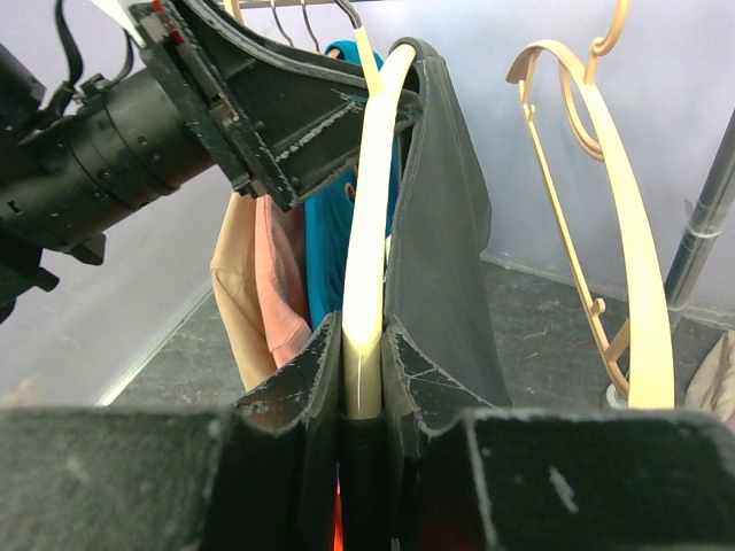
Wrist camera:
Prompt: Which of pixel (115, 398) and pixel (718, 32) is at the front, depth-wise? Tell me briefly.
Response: Going with pixel (718, 32).

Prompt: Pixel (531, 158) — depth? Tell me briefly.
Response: It's roughly 629 mm from the lens.

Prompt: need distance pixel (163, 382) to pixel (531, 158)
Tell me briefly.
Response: About 716 mm.

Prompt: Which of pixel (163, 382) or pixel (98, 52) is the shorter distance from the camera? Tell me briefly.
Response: Pixel (98, 52), by the look of it.

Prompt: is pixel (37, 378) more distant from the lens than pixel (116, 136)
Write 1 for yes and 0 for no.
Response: 1

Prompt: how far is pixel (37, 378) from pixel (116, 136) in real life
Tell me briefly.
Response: ~752 mm

